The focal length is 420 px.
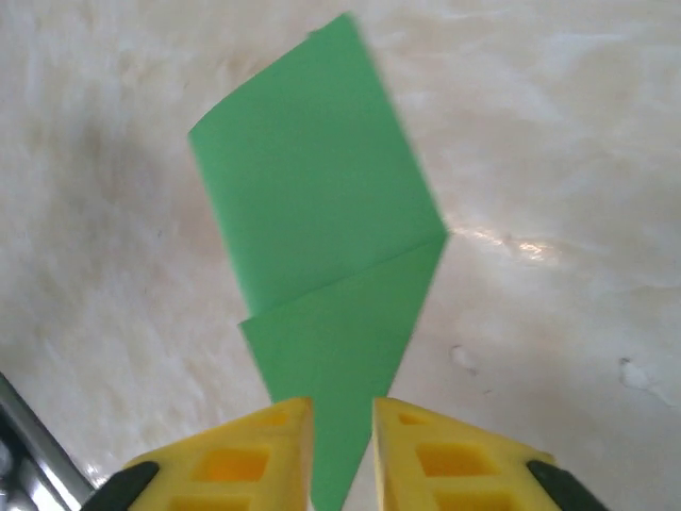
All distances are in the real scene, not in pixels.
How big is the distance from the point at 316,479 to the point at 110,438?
0.530ft

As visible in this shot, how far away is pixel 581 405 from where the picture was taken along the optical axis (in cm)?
13.1

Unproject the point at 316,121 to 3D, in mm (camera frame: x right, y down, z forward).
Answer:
(-11, -60, 182)

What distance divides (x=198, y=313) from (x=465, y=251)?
0.469ft

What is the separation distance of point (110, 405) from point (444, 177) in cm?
24.8

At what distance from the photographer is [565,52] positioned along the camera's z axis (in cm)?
13.3

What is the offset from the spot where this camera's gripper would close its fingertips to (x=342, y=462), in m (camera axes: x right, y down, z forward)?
(0.000, 0.050, 0.081)

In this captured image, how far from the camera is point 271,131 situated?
0.195 metres

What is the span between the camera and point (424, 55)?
15.7cm

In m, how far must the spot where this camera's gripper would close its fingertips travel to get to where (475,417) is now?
0.075

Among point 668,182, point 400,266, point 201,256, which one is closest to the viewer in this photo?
point 668,182

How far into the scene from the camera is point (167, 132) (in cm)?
23.4

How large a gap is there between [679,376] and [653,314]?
0.018m

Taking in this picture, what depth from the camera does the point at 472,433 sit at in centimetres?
7.2

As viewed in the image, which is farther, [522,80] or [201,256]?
[201,256]

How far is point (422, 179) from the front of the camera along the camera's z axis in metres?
0.157

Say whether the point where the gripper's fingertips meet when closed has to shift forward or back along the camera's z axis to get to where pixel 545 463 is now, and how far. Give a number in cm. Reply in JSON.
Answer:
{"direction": "back", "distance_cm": 3.0}

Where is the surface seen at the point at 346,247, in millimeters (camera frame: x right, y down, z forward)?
(2, -5, 175)

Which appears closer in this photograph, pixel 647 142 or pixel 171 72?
pixel 647 142

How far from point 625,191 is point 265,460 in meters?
0.125

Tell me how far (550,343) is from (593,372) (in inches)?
0.56

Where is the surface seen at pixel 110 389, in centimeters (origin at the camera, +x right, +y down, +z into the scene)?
(-14.7, 8.2, 26.4)

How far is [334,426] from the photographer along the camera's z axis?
0.578ft

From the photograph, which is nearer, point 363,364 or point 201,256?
point 363,364

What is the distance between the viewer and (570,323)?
0.434 feet

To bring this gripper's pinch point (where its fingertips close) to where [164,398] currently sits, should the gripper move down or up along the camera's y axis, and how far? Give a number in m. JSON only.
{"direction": "down", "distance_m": 0.043}

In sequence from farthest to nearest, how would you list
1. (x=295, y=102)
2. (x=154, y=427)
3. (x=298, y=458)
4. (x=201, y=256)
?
(x=154, y=427) → (x=201, y=256) → (x=295, y=102) → (x=298, y=458)
